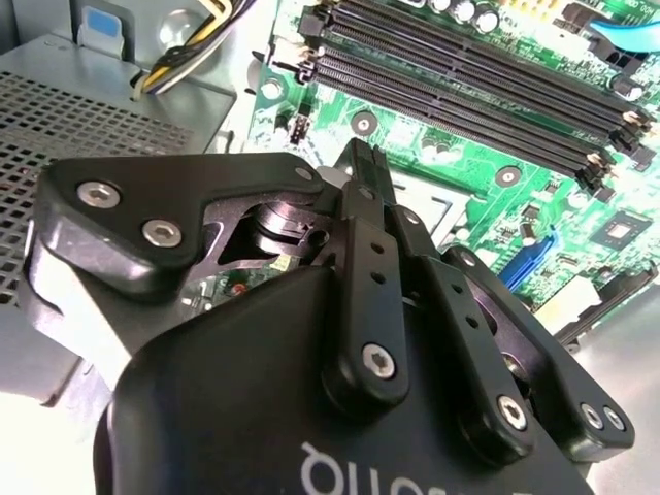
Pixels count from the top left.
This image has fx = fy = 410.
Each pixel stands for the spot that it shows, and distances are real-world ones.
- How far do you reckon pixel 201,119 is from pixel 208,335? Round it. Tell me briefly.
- Looks like 13 cm.
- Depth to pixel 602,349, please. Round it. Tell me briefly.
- 28 cm, roughly.
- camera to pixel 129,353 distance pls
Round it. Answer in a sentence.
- I'd say 7 cm.
